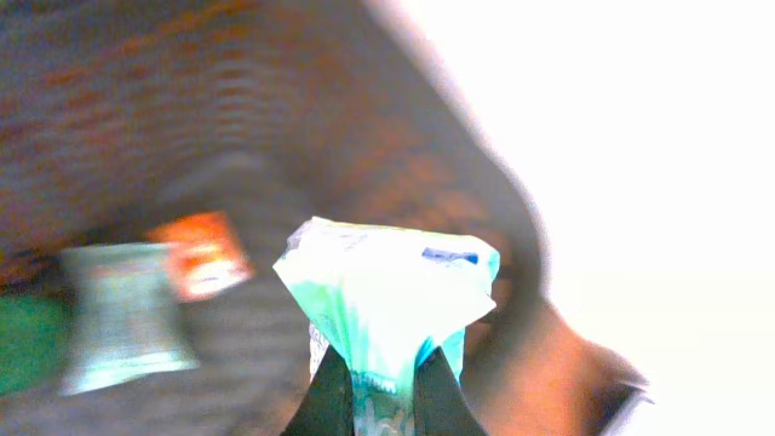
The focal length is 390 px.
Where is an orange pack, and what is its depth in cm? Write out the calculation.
Location: (208, 259)
Edges: (184, 218), (219, 291)
Apparent span = √((219 − 184)² + (291 − 218)²) = 81 px
Real span ≈ 8.3 cm
Distance from the camera = focal length × real span / apparent span = 390 × 8.3 / 81 = 40.0 cm
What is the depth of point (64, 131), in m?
0.381
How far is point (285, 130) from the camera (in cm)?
46.1
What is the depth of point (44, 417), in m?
0.325
